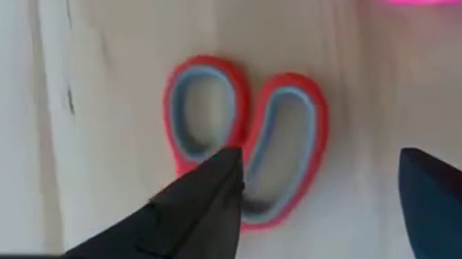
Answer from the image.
What direction, left or right, puts the gripper in line with the red-handled scissors? Tell me briefly. Answer: Hmm, left.
Approach-axis distance from fingertips to the red-handled scissors, please. Tell me briefly. Answer: About 0.084 metres, forward only.
